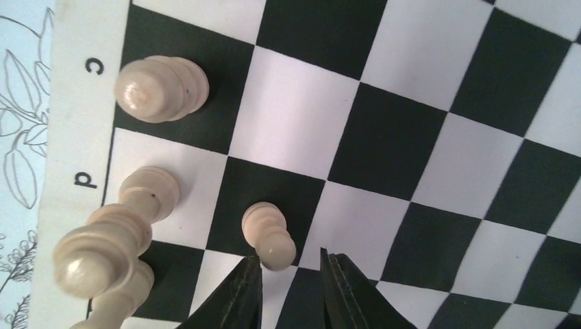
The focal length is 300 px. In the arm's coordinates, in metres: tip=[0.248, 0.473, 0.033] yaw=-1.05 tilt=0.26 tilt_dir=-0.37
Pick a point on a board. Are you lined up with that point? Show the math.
Board: at (388, 118)
Where the gripper would land: (287, 240)
Error right in the image ≈ 0.038 m
Error up in the image ≈ 0.046 m
Image right, in the arm's axes = (cos(yaw), sin(yaw)) = (cos(-1.05), sin(-1.05)) = (0.498, -0.867)
Image up, in the arm's axes = (-sin(yaw), cos(yaw)) = (0.867, 0.498)
Move = error right · image right + error up · image up = 0.038 · (0.498, -0.867) + 0.046 · (0.867, 0.498) = (0.059, -0.010) m
Goal = tip + move = (0.248, 0.473) + (0.059, -0.010) = (0.307, 0.463) m
Distance to move = √(0.059² + (-0.010)²) = 0.060 m
Lined up (within 0.02 m)? 0.060 ≥ 0.02, so no
